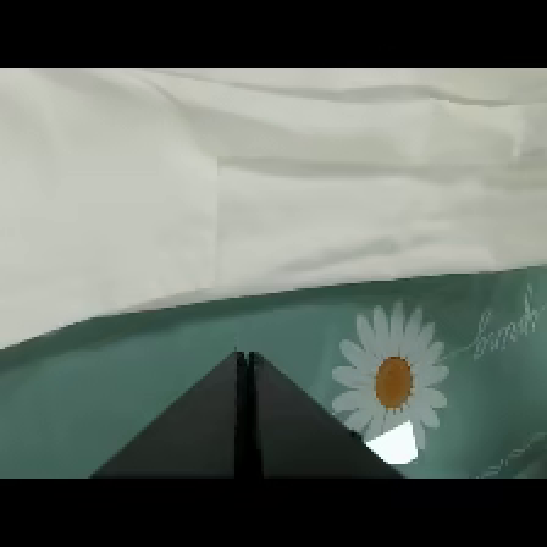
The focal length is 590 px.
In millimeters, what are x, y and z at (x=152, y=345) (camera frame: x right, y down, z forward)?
(-57, 35, 328)

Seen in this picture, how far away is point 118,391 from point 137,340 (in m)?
0.029

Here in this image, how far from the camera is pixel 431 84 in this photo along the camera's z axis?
45.1cm

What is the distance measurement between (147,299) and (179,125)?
0.334 feet

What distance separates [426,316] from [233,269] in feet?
0.569

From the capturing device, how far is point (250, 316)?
363 mm

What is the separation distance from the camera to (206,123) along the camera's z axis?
13.70 inches

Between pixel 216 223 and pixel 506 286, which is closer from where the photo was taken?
pixel 216 223

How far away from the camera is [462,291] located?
1.549 ft

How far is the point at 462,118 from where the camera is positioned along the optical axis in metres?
0.473

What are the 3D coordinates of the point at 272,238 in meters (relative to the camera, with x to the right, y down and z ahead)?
(0.011, -0.029, 0.373)

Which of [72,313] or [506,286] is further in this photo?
[506,286]

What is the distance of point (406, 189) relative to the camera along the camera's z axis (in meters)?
0.437

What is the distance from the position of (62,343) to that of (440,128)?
32.8 cm

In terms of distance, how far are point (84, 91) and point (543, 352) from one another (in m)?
0.448

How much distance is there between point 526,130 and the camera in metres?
0.512

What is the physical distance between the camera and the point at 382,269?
1.391ft

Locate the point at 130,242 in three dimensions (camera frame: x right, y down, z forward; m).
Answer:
(-0.068, -0.022, 0.323)

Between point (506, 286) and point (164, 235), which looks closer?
point (164, 235)

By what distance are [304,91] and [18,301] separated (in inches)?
8.83

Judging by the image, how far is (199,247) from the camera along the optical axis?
345mm
